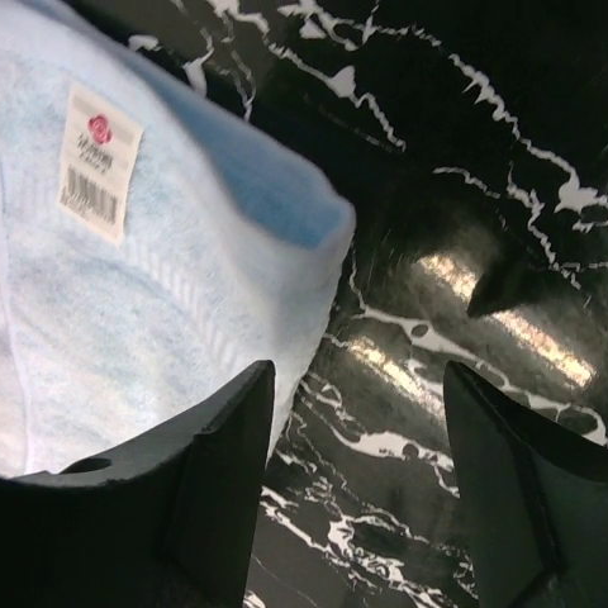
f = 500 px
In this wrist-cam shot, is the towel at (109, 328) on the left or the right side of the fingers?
left
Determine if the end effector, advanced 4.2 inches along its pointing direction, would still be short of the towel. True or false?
false
